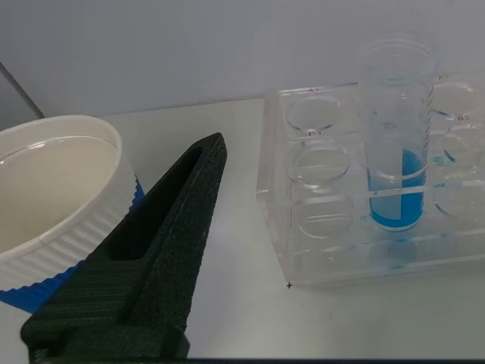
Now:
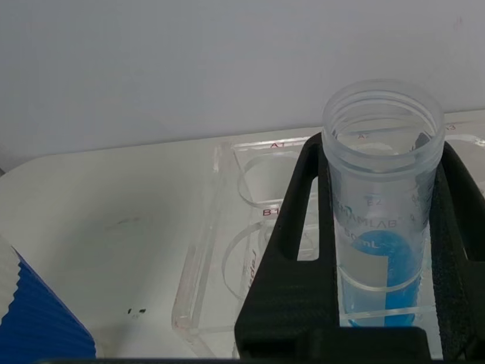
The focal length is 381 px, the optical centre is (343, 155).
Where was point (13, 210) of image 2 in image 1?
hidden
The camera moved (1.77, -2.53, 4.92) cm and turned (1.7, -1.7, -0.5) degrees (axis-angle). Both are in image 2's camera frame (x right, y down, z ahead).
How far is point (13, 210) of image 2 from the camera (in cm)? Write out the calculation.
Match in image 1: hidden, so can't triangulate
Depth ≈ 27.1 cm
